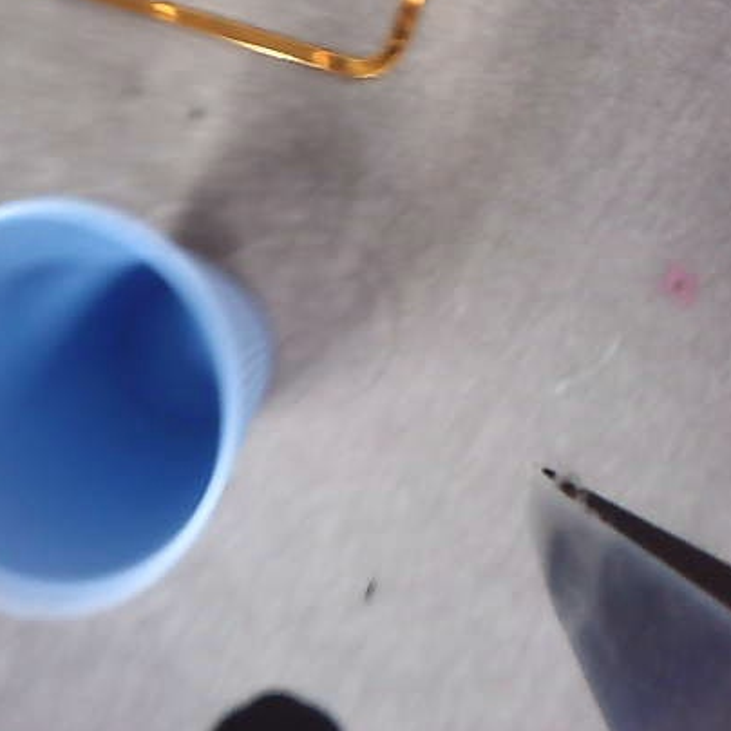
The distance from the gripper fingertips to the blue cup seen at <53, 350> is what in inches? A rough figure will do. The gap is 5 in.
